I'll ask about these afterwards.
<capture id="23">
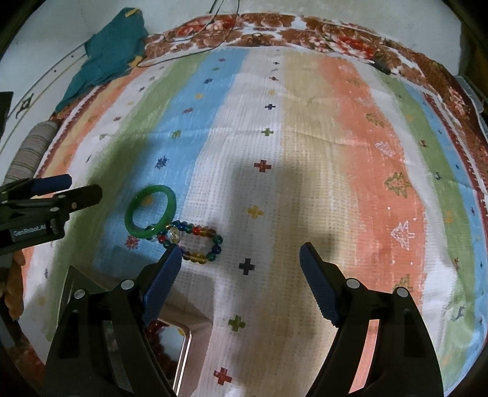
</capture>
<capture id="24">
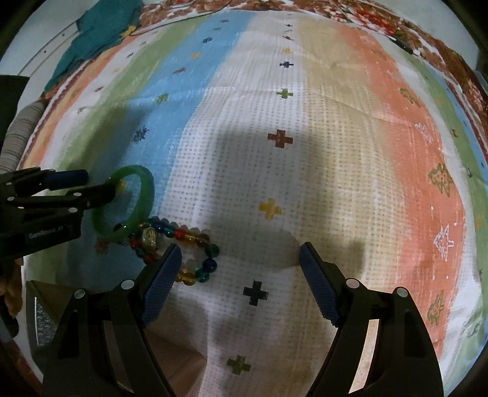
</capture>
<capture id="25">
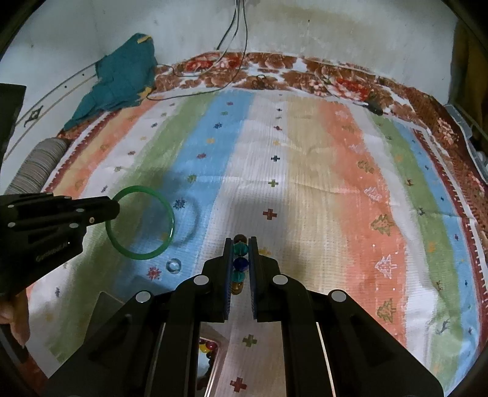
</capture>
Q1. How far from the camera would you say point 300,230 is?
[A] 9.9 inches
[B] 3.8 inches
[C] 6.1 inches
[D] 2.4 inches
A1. A

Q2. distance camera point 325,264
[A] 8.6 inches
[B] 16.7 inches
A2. A

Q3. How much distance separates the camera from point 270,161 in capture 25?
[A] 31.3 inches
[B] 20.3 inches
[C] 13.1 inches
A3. C

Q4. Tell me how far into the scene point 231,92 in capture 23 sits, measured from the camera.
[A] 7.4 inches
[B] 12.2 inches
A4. B

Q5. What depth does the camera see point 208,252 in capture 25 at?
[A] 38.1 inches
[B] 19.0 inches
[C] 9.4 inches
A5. C

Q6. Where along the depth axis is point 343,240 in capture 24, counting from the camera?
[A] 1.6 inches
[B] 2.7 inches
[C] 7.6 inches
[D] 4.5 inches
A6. D

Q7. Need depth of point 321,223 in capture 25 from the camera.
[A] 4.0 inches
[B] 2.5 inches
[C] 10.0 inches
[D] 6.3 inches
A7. C

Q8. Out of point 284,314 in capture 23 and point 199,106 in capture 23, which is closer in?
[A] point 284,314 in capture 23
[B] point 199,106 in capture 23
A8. A

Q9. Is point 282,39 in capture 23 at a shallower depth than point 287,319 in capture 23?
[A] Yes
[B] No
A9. B

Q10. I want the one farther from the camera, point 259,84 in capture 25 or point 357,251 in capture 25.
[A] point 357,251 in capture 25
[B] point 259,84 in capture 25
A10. B

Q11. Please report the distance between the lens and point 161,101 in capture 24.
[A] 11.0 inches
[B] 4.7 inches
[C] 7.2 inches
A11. C

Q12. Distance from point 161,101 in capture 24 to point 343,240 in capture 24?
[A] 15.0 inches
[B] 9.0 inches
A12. B

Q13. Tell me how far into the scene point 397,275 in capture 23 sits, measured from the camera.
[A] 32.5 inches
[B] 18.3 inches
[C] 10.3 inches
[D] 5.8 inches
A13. D

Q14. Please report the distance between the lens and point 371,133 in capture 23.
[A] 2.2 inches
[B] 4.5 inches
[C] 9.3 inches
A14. C

